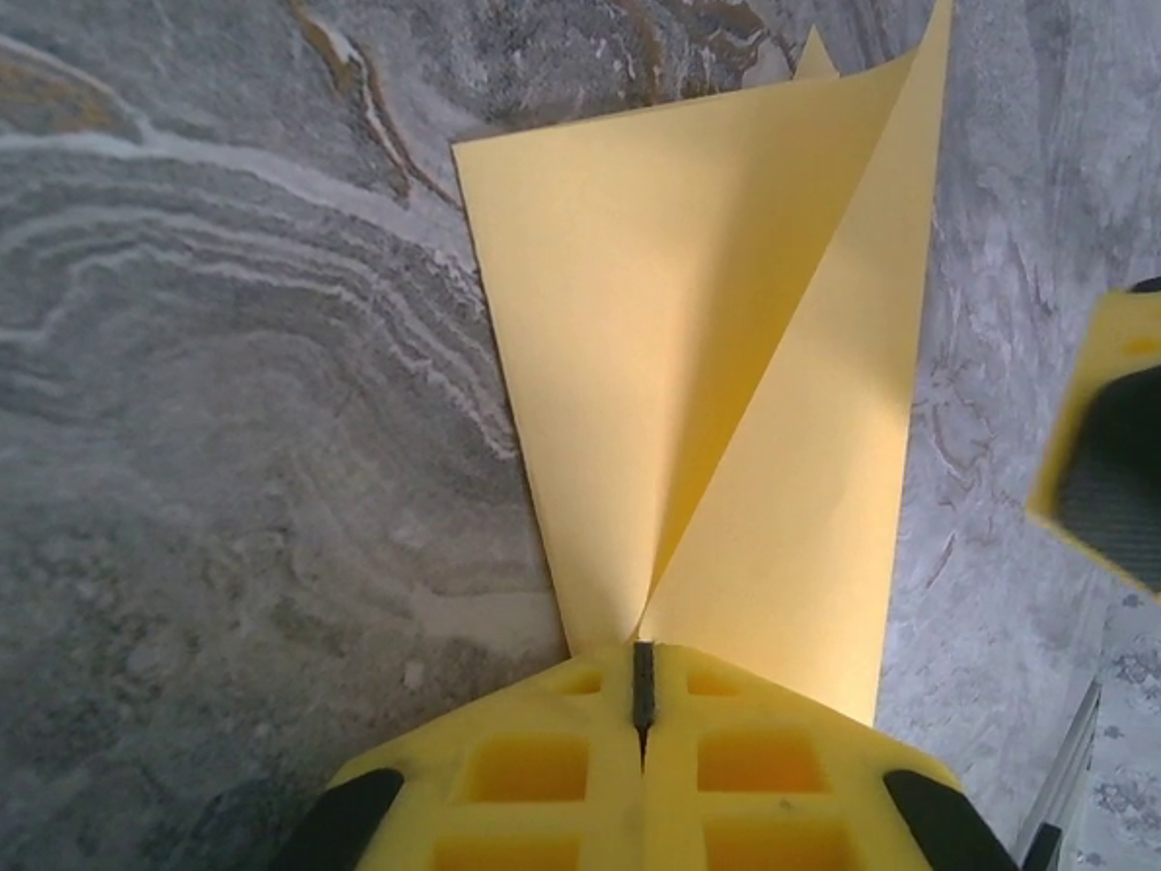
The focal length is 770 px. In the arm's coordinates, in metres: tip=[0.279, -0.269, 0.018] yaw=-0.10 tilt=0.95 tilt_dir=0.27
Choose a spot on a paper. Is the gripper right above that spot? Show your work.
Paper: at (702, 265)
Spot straight below the gripper: (598, 675)
Offset right in the image ≈ 0.016 m
Offset up in the image ≈ 0.052 m
Image right, in the arm's axes = (cos(yaw), sin(yaw)) = (cos(-0.10), sin(-0.10)) = (0.995, -0.100)
Image up, in the arm's axes = (-sin(yaw), cos(yaw)) = (0.100, 0.995)
Move = offset right × image right + offset up × image up = 0.016 × (0.995, -0.100) + 0.052 × (0.100, 0.995) = (0.021, 0.050) m
New position = tip + move = (0.279, -0.269) + (0.021, 0.050) = (0.300, -0.219) m
Length of the move = √(0.021² + 0.050²) = 0.054 m
Lined up (within 0.02 m)? 0.054 ≥ 0.02, so no
